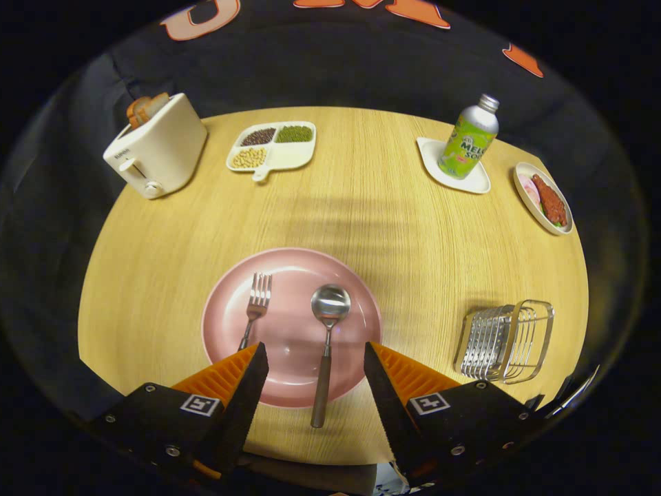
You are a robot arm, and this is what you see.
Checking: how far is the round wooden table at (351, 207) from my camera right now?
31.6 cm
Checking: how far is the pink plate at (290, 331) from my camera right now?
24.1 cm
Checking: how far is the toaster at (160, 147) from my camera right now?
24.3 cm
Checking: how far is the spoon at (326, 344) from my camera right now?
22.8 cm
